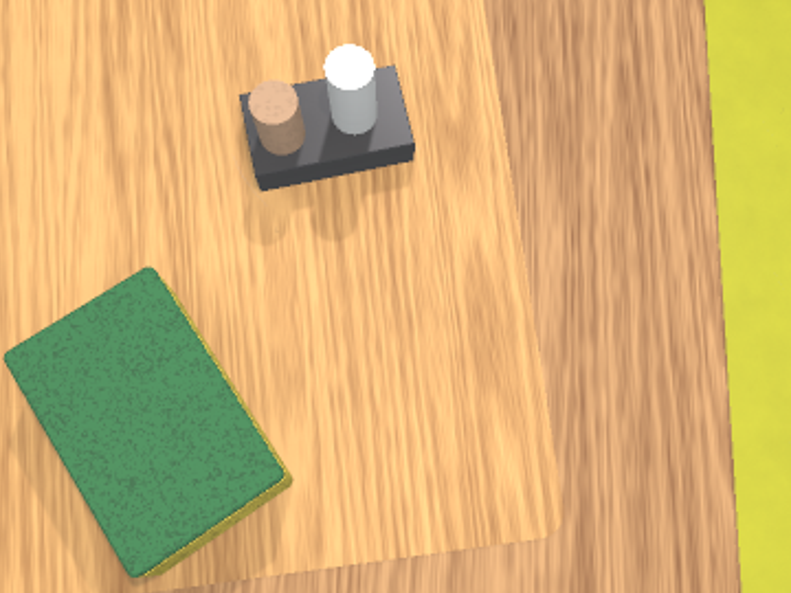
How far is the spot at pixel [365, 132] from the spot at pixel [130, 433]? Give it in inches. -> approximately 6 inches
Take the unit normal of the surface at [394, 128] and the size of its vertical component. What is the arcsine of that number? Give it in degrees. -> approximately 90°
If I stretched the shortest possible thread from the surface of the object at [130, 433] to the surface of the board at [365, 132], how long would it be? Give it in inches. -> approximately 2 inches
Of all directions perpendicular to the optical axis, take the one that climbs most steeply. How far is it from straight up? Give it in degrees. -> approximately 75°
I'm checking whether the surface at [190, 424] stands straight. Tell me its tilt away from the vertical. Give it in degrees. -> approximately 90°
